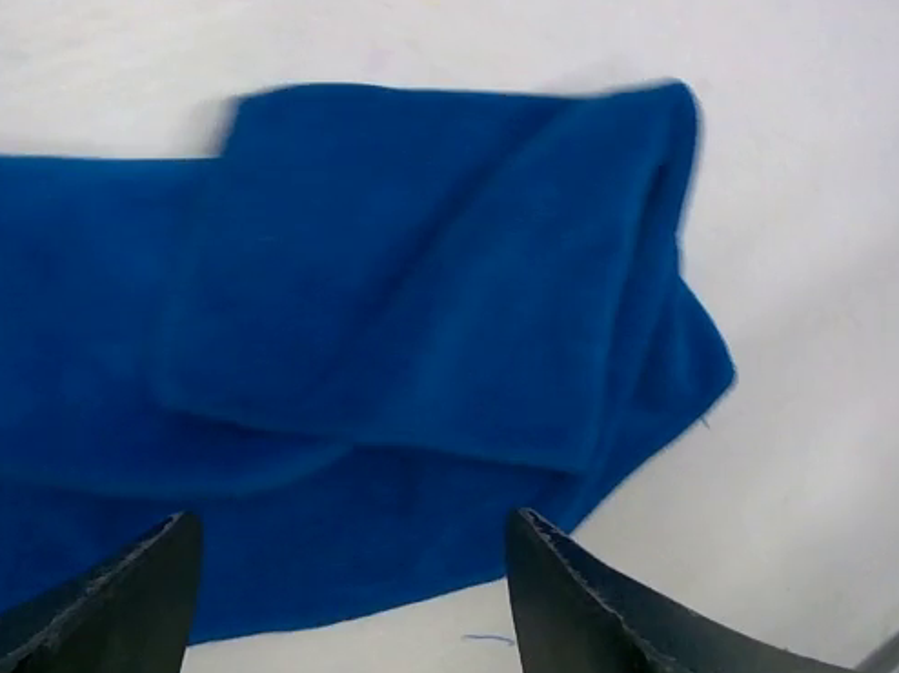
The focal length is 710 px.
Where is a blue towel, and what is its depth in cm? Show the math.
Pixel: (364, 333)
Endpoints: (217, 157), (280, 628)
Size in pixels = √((280 - 217)² + (628 - 157)²) = 475 px
Physical size ≈ 16.2 cm
Depth = focal length · physical size / size in pixels = 710 · 16.2 / 475 = 24.2 cm
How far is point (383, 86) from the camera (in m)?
0.24
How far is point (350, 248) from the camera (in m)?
0.23
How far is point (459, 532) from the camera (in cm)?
26.3
